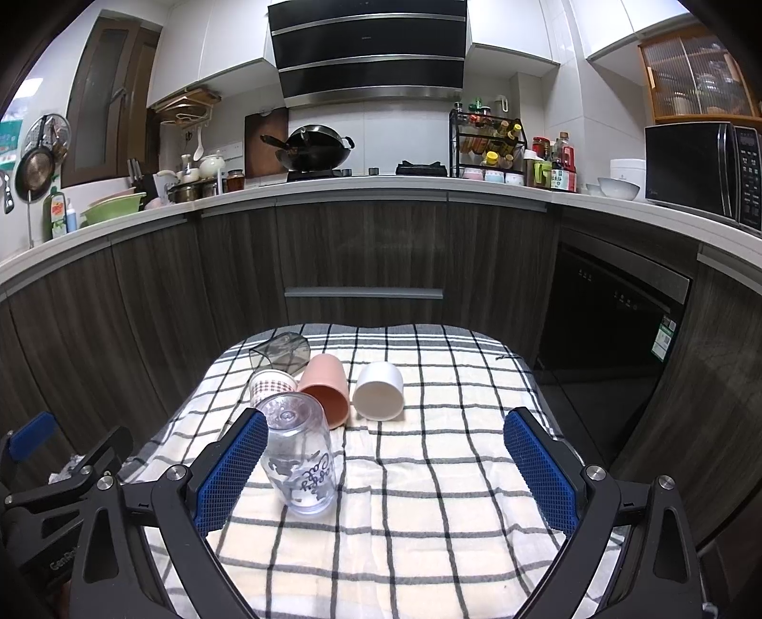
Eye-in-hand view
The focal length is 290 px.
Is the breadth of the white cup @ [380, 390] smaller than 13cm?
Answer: Yes
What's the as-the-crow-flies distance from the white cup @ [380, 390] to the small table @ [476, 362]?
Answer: 23cm
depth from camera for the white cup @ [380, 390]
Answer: 37cm
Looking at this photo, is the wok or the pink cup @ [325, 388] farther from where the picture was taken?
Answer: The wok
